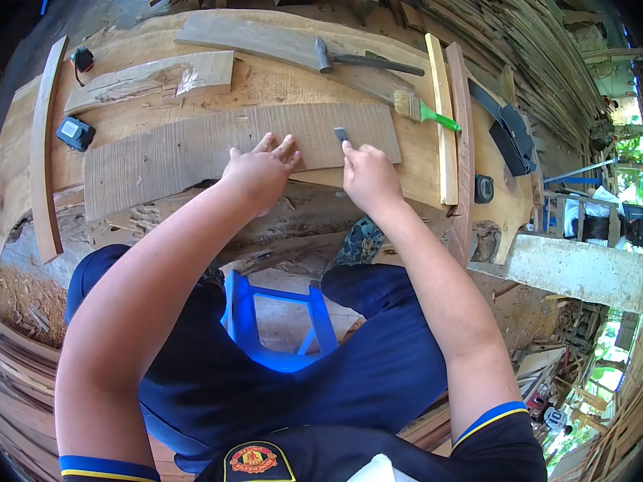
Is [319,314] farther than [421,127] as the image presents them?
Yes

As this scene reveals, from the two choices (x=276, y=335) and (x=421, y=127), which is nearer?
(x=421, y=127)

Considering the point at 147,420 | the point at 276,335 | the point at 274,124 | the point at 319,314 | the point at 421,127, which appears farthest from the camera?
the point at 276,335

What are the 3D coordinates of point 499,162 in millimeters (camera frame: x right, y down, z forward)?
(562, -253, 604)

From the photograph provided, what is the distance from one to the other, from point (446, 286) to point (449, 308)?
29mm

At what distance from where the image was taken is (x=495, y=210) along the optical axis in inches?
23.65

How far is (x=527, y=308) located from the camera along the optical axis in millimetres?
1777

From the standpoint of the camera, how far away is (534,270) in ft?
1.911

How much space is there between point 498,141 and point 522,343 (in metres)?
2.407

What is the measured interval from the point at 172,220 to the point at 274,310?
78.1 centimetres

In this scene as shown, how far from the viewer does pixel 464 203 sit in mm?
497

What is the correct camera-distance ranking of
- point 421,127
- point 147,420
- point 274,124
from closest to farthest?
1. point 147,420
2. point 274,124
3. point 421,127

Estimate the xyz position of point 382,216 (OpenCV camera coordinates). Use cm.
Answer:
(8.5, -3.5, 33.5)

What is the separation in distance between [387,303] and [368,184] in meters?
0.234

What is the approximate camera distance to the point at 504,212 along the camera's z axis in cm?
61.8

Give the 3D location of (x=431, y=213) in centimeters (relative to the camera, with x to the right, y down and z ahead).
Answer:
(39.9, -10.2, 83.4)

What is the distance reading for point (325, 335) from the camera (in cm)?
67.9

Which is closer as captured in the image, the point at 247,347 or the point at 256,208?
the point at 256,208

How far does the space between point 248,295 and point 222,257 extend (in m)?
0.158

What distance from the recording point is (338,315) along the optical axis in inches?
39.77

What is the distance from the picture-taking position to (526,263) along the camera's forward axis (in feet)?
2.008

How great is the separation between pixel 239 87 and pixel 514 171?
2.709ft

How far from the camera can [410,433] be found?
96.1cm
